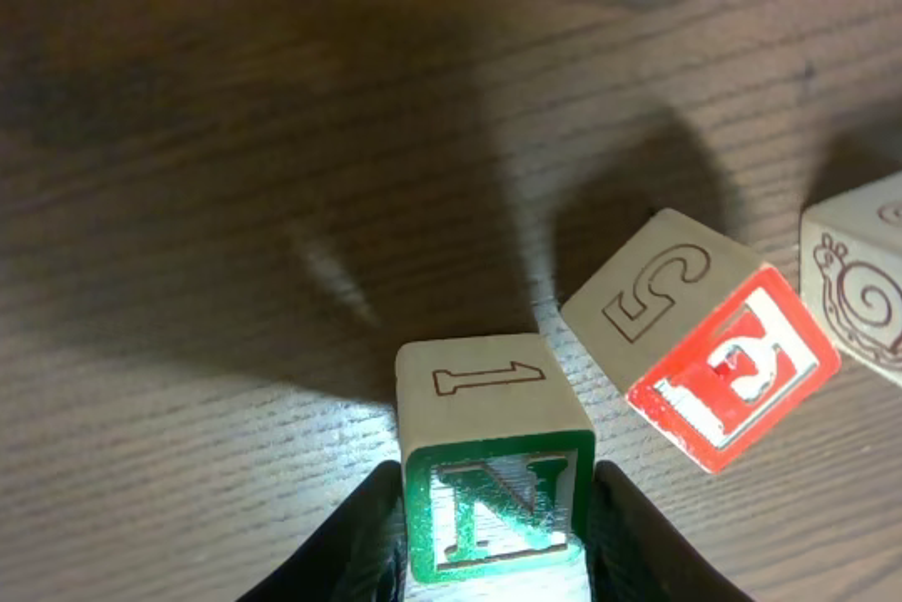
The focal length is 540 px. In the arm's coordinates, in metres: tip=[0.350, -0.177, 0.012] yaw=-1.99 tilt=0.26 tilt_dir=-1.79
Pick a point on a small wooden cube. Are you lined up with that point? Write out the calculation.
Small wooden cube: at (694, 326)
Where the gripper would land: (482, 493)
Gap right in the image ≈ 0.030 m
Gap up in the image ≈ 0.034 m
Image right, in the arm's axes = (cos(yaw), sin(yaw)) = (cos(-1.99), sin(-1.99)) = (-0.407, -0.913)
Image up, in the arm's axes = (-sin(yaw), cos(yaw)) = (0.913, -0.407)
Move = gap right × image right + gap up × image up = 0.030 × (-0.407, -0.913) + 0.034 × (0.913, -0.407) = (0.019, -0.041) m
New position = tip + move = (0.350, -0.177) + (0.019, -0.041) = (0.369, -0.218) m
Length of the move = √(0.019² + (-0.041)²) = 0.045 m
Lined up (within 0.02 m)? 0.045 ≥ 0.02, so no
